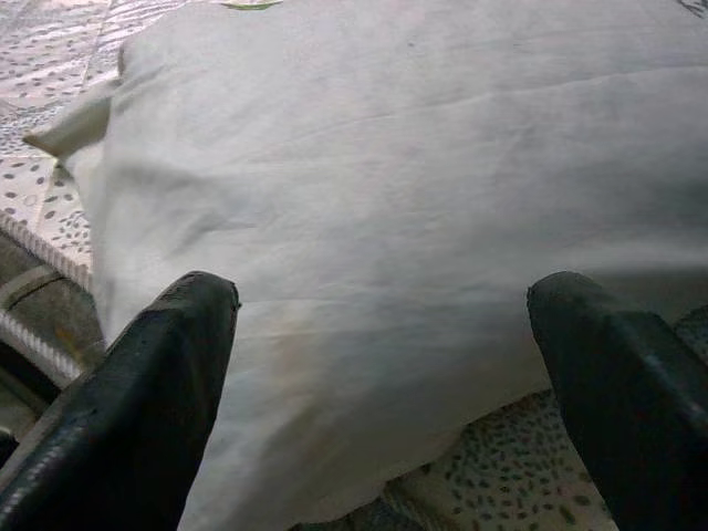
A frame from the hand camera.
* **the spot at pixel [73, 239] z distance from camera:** 0.308 metres.
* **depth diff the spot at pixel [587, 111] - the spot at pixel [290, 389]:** 0.047 metres.
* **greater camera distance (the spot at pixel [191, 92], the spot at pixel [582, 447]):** The spot at pixel [191, 92].
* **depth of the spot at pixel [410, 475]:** 0.221 metres.
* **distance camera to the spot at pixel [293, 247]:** 0.143 metres.
